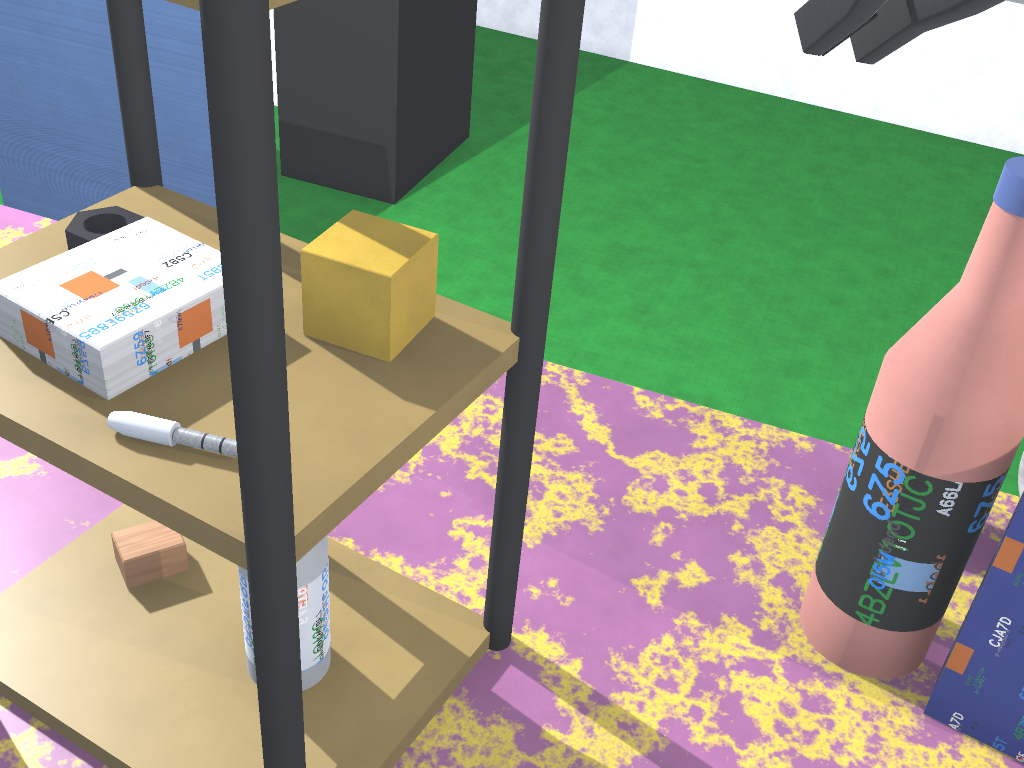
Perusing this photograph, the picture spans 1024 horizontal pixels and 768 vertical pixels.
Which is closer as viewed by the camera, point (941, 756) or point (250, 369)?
point (250, 369)

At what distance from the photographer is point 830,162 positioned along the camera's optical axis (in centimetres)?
327.0

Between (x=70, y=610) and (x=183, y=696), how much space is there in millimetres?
92

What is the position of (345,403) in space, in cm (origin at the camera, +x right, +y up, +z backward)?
(-6.9, -0.8, -46.4)

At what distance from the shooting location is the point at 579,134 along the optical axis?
329.0cm

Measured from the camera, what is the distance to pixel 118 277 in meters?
0.48

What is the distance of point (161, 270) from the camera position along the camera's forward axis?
48.8cm

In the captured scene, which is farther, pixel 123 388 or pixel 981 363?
pixel 981 363

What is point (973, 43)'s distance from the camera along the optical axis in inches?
131.28

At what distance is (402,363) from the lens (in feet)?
1.61

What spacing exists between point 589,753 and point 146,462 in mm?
293

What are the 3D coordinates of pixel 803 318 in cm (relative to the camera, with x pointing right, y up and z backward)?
(66.4, 14.9, -254.9)

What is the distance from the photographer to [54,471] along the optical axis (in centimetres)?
73.1

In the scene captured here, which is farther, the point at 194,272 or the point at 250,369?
the point at 194,272

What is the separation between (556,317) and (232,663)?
1.91 m

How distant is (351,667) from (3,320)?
257mm

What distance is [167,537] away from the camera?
64.1 centimetres
